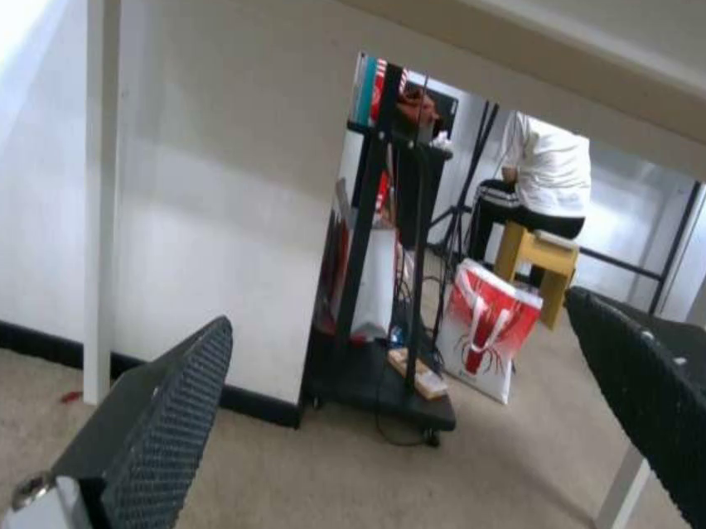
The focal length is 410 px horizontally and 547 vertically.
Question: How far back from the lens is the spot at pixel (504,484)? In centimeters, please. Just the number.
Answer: 100.2

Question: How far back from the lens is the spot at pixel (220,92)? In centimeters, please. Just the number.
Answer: 79.4

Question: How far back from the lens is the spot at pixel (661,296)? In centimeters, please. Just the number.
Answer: 279.4

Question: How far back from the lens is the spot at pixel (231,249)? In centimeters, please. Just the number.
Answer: 86.2

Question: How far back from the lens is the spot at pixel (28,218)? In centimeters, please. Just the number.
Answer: 84.7

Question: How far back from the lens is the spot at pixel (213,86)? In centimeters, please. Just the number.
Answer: 79.1

